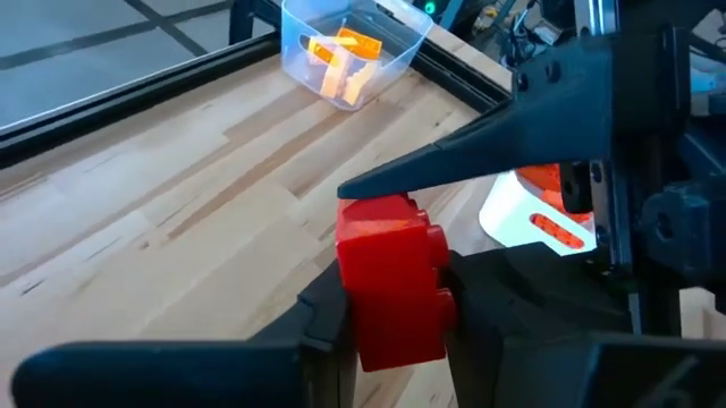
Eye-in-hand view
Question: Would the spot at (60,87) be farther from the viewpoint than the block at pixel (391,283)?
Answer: Yes

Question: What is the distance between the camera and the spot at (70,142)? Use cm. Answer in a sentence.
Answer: Seen from the camera, the spot at (70,142) lies at a depth of 33.3 centimetres.

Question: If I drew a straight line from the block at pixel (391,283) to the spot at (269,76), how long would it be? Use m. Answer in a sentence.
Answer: The distance separating the block at pixel (391,283) and the spot at (269,76) is roughly 0.445 metres.

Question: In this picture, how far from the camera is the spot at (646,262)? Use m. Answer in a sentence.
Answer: The distance between the lens and the spot at (646,262) is 0.111 metres.

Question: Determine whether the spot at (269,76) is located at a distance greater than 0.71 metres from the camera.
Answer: No

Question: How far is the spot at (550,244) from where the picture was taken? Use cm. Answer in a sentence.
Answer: In this image, the depth of the spot at (550,244) is roughly 37.6 centimetres.

